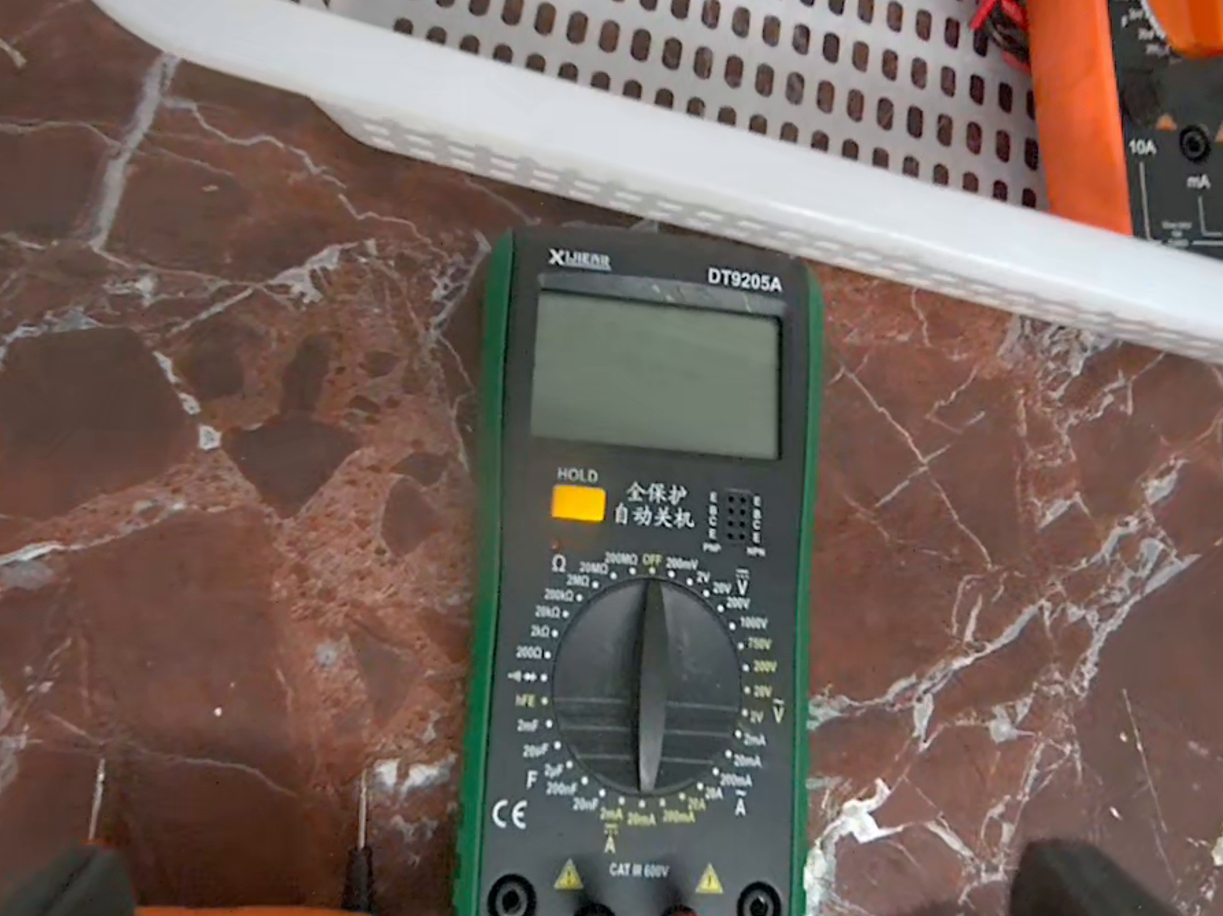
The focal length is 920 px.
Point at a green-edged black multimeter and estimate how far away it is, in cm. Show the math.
Position in the image: (647, 622)
Endpoints: (477, 623), (804, 632)
Span in the image = sqrt((804 - 477)^2 + (632 - 623)^2) = 327 px
Physical span: about 7.7 cm
Depth = focal length * physical span / span in the image = 920 * 7.7 / 327 = 21.7 cm
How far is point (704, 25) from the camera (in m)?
0.273
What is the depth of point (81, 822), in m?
0.210
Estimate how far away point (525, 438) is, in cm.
21.8
